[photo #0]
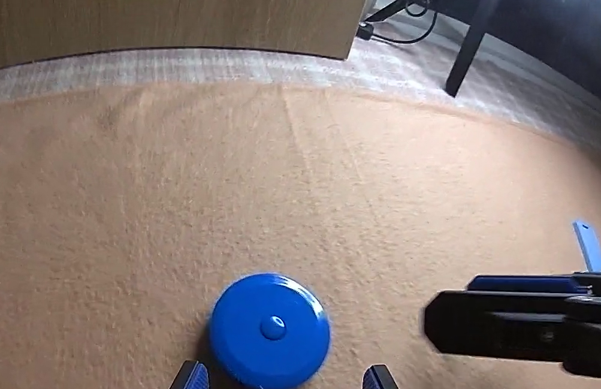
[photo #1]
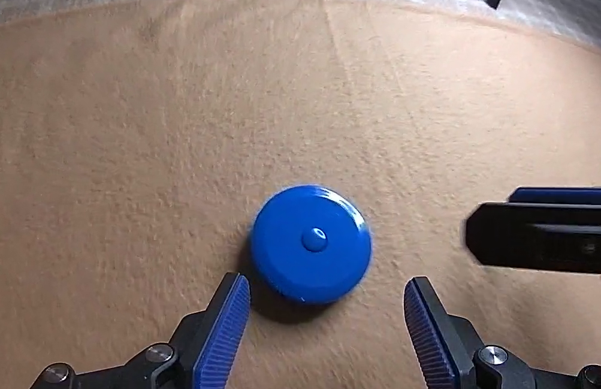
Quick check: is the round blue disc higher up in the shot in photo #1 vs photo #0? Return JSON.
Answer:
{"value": "yes"}
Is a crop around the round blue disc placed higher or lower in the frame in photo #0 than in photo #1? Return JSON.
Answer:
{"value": "lower"}
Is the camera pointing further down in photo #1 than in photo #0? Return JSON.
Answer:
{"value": "yes"}
